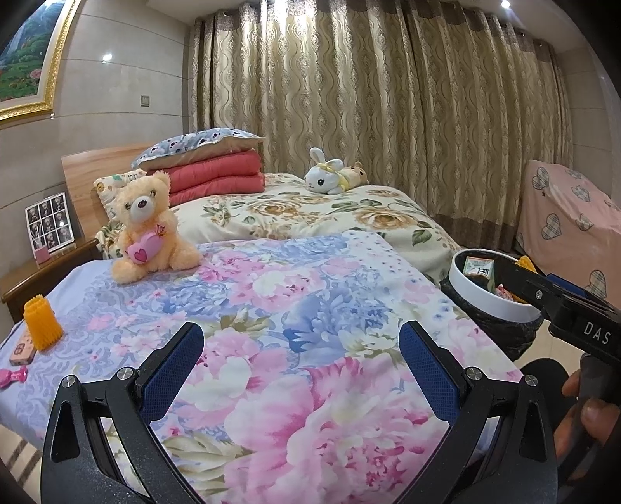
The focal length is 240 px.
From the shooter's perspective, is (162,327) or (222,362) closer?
(222,362)

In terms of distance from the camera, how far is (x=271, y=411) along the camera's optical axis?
17.8 centimetres

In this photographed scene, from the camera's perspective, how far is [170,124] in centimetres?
154.2

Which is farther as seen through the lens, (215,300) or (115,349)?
(215,300)

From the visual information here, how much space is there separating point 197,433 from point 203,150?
101.7 centimetres

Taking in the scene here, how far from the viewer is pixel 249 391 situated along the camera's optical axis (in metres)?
0.20

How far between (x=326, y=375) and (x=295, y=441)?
7.6cm

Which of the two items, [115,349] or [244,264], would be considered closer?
[115,349]

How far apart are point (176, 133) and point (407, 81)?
1847 millimetres

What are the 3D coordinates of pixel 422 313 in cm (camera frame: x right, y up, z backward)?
(16.7, -7.9, -28.7)

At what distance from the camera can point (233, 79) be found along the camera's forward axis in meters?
1.48

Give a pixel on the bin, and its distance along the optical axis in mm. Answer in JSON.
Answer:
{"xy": [484, 306], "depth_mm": 252}

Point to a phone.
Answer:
[23, 349]

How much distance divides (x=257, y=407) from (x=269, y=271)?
273 mm

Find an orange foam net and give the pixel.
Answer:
(42,323)

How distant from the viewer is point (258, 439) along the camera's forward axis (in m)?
0.15

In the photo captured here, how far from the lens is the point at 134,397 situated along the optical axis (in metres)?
0.05

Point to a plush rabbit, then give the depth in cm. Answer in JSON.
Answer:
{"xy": [326, 178], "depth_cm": 93.8}

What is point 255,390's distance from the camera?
0.20 metres

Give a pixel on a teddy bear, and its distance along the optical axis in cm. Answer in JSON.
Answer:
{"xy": [149, 225], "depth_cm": 39.7}

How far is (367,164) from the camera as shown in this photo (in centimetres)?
157.3

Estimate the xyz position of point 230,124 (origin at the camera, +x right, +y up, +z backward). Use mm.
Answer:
(-536, 1029, -1631)

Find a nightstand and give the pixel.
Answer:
(42,271)
